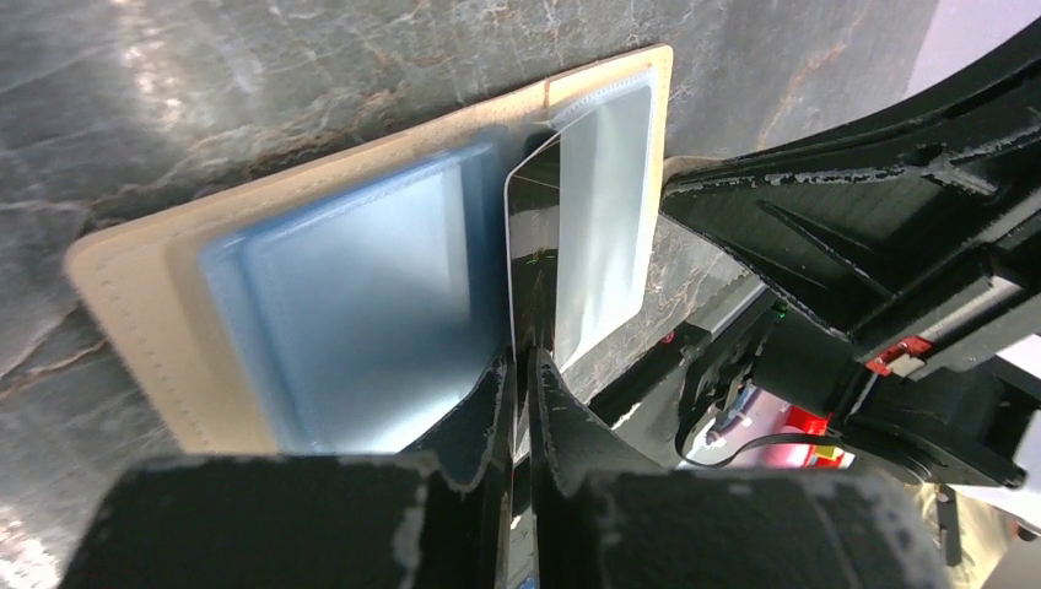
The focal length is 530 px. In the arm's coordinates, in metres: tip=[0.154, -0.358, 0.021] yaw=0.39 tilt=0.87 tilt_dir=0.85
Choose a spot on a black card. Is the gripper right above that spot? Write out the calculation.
Black card: pixel (535, 252)
Going straight down, the gripper lands at: (494, 346)
Gap right in the picture: about 0.012 m
Gap up in the picture: about 0.029 m
Picture right, in the arm's axes = (cos(yaw), sin(yaw)) = (cos(0.39), sin(0.39)) = (0.925, 0.380)
Picture up, in the arm's axes = (-sin(yaw), cos(yaw)) = (-0.380, 0.925)
Move = gap right * picture right + gap up * picture up = 0.012 * (0.925, 0.380) + 0.029 * (-0.380, 0.925) = (0.000, 0.031) m
Goal = tip + move = (0.154, -0.358) + (0.000, 0.031) = (0.154, -0.327) m
Distance to move = sqrt(0.000^2 + 0.031^2) = 0.031 m
Lined up (within 0.02 m)? 0.031 >= 0.02, so no
